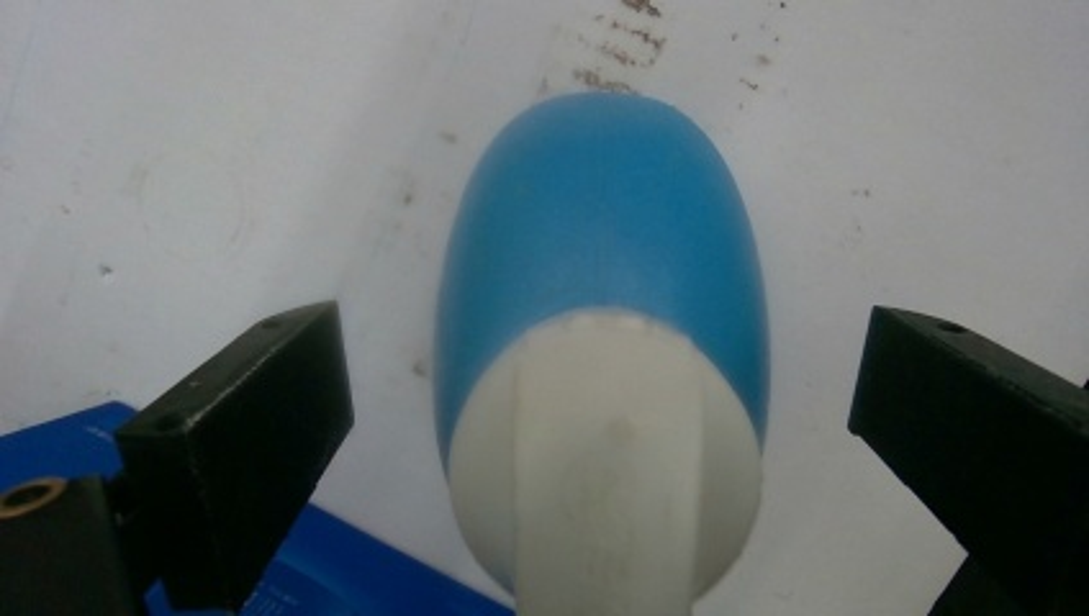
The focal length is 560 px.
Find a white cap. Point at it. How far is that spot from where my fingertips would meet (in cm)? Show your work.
Where the fingertips would meet: pixel (595, 340), depth ≈ 11.2 cm
White cap: pixel (604, 473), depth ≈ 5.0 cm
Ahead = object depth − fingertip depth = 5.0 − 11.2 = -6.2 cm
Right of the fingertips ≈ -0.5 cm
Down from the fingertips ≈ 0.8 cm
Distance = √(ahead² + right² + down²) = √((-6.2)² + (-0.5)² + 0.8²) = 6.3 cm
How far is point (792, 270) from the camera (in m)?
0.232
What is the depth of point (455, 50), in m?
0.232
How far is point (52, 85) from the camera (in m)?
0.248
